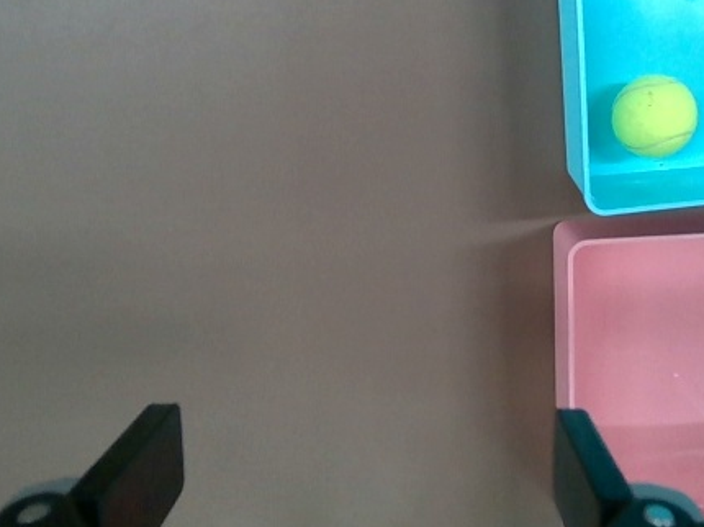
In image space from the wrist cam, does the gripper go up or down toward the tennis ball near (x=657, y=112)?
up

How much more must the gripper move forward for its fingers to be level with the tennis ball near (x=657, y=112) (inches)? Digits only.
13.2

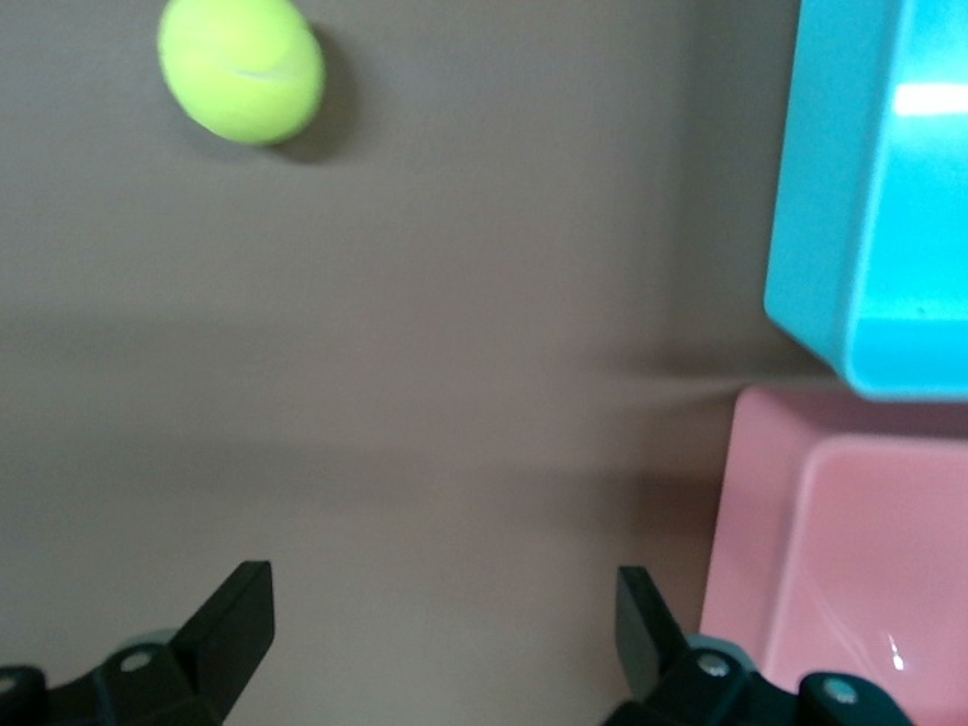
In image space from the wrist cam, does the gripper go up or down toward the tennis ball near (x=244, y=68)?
up

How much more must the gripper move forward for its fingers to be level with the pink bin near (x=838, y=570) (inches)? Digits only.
7.8

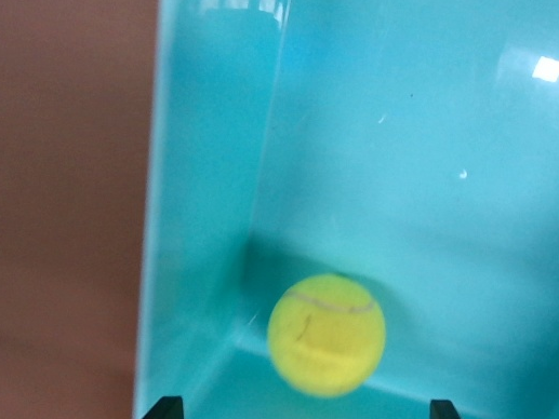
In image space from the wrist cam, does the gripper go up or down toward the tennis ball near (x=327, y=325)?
up

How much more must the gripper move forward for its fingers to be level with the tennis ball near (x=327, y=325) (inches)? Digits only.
3.2

